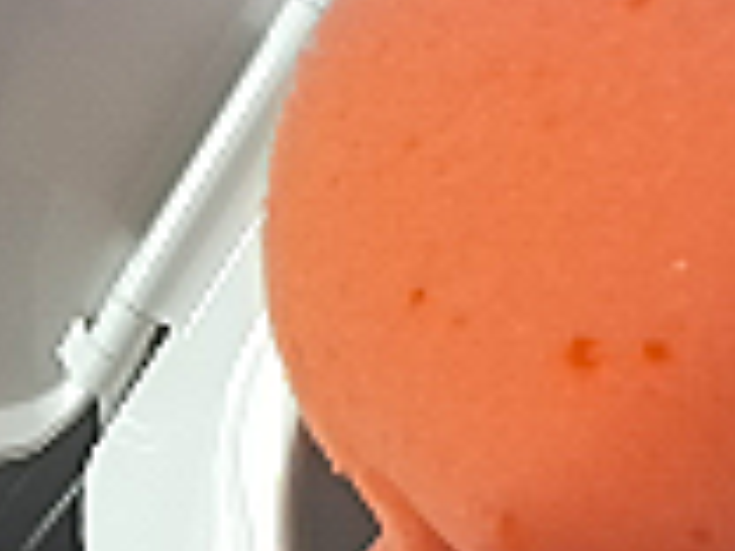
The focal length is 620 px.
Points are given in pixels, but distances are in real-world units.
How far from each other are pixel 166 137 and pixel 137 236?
0.136 feet

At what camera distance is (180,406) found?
9.69 inches

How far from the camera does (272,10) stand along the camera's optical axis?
0.229 m

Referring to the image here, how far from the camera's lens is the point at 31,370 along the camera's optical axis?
25.9 centimetres

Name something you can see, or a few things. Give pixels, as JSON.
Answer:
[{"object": "sponge", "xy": [632, 271]}]

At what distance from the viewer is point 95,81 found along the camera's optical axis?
0.719 ft

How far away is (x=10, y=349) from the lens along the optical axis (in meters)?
0.251

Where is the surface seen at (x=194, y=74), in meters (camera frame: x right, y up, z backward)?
(-0.062, 0.073, -0.230)

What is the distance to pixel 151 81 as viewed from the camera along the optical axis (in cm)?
22.7

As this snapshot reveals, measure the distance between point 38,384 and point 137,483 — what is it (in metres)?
0.059

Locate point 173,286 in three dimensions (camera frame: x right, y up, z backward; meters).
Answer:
(-0.074, -0.004, -0.244)

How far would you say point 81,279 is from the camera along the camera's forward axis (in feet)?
0.819

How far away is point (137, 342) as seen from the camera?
0.824ft

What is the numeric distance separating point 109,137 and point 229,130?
0.139ft

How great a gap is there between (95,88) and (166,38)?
0.097 feet
